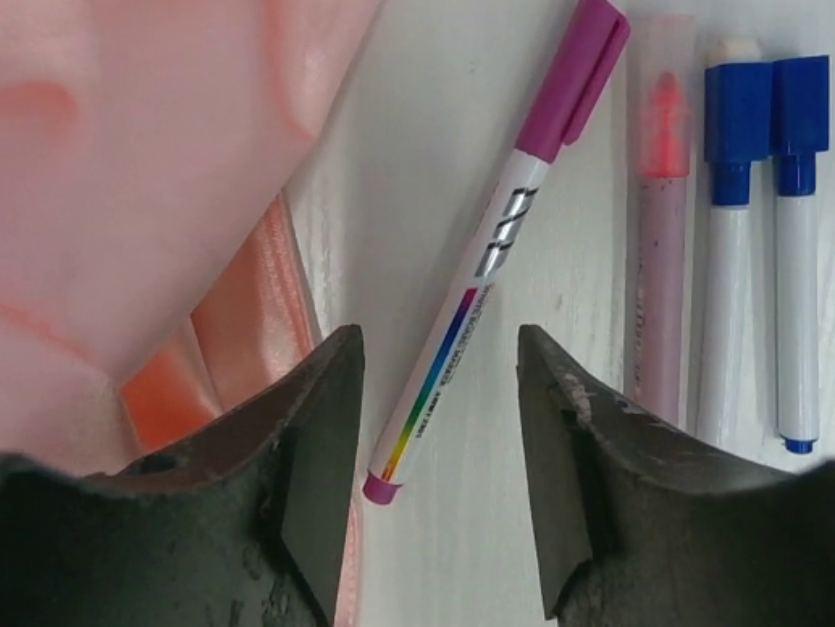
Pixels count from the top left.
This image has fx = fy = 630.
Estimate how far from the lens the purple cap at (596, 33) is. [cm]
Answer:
~14.9 cm.
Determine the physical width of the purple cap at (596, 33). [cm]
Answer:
~1.4 cm.
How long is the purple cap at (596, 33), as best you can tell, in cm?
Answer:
~3.9 cm.
